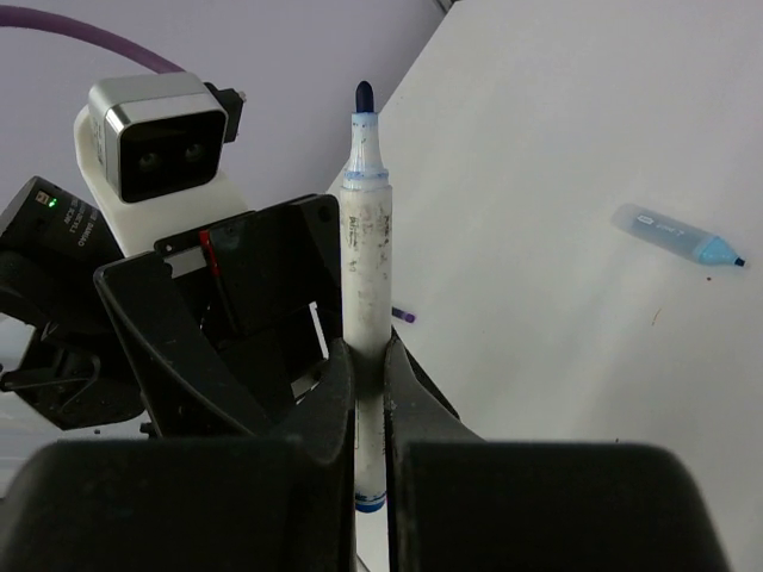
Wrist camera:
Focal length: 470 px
(1) What's the biggest dimension of the pale blue tube @ (x=687, y=241)? Round it.
Solution: 11cm
(2) Length of the straight line joining the pale blue tube @ (x=687, y=241) and the white-barrelled pen @ (x=366, y=191)? Round it.
Solution: 33cm
(3) The white-barrelled pen @ (x=366, y=191) vs the pale blue tube @ (x=687, y=241), which is nearer the lens?
Solution: The white-barrelled pen
(4) Does the pale blue tube @ (x=687, y=241) surpass 5.8cm in width?
Solution: No
